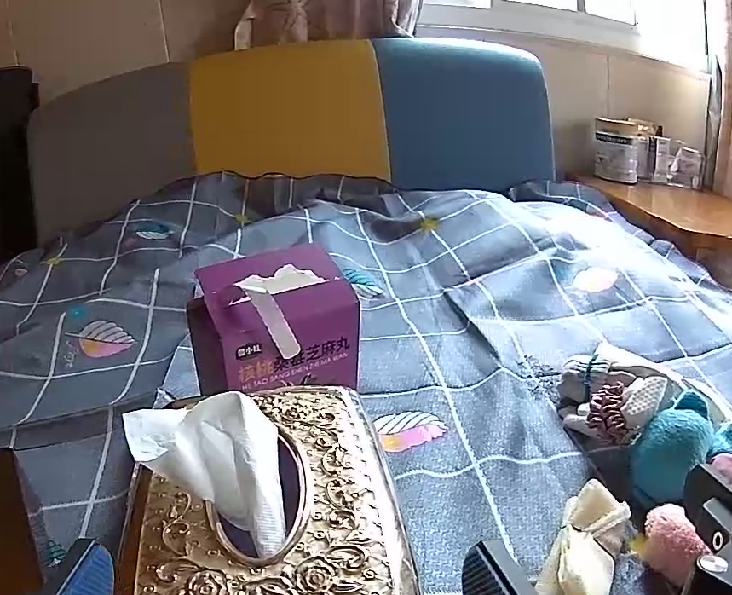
Judging from the image, how far is the gold tissue box near (268, 554) from the purple carton near (277, 332)? roughly 15.9 centimetres
How far from the cream cloth near (584, 558) is pixel (393, 423)? roughly 20.1 centimetres
Less than 70 centimetres between the lens and pixel (440, 521)? Write 1 for yes and 0 for no. 1
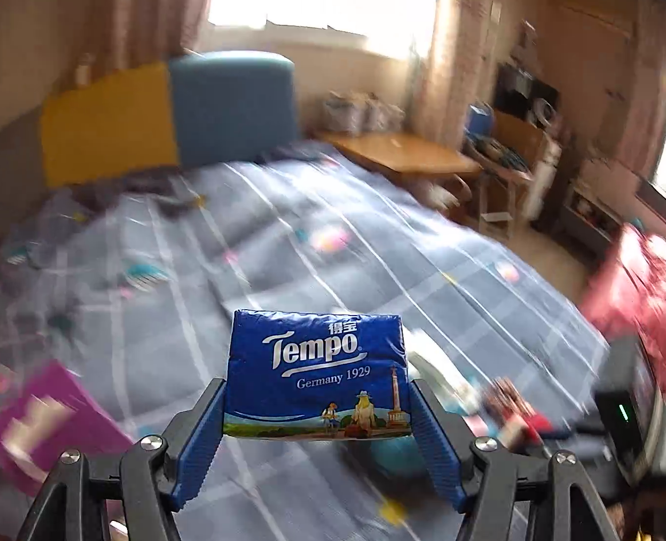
Judging from the image, how far is pixel (68, 403) from the blue Tempo tissue pack near (317, 373)? roughly 18.5 centimetres
How far from pixel (439, 339) is the bed near (236, 263)? roughly 31.8 centimetres
Less than 30 centimetres between the lens and the bed near (236, 263)? Write 1 for yes and 0 for no. 0
